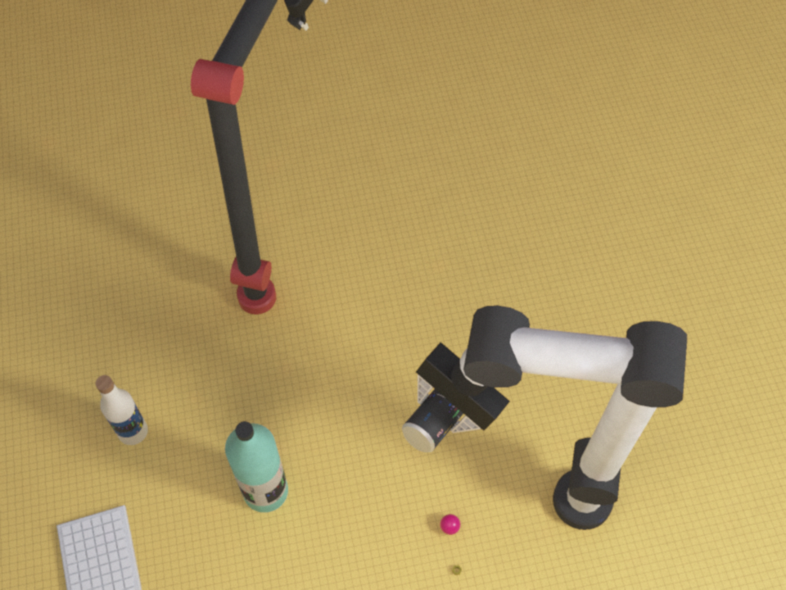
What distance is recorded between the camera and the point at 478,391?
163.3cm

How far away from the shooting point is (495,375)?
1.54m

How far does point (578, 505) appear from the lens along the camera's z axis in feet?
6.38

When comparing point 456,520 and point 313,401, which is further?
point 313,401

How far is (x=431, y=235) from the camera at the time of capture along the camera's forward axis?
91.02 inches

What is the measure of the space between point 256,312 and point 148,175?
0.46 m

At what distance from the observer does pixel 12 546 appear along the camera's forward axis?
6.495 ft

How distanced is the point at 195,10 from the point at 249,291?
88.6 cm

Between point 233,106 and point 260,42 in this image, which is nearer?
point 233,106

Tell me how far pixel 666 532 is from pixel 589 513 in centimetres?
15.4

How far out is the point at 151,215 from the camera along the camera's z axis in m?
2.35

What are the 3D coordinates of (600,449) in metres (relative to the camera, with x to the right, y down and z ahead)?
(0.339, 0.252, 1.711)

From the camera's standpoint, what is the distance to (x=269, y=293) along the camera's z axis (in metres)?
2.20

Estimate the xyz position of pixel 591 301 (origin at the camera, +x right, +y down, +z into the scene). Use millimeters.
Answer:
(422, 15, 2226)

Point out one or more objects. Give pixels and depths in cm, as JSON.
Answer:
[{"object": "ball", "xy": [450, 524], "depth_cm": 195.3}, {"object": "can", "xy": [431, 422], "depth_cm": 174.2}]

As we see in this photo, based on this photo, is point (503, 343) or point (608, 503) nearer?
point (503, 343)

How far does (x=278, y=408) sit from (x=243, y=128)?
723 mm

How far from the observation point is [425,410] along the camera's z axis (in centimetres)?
175.6
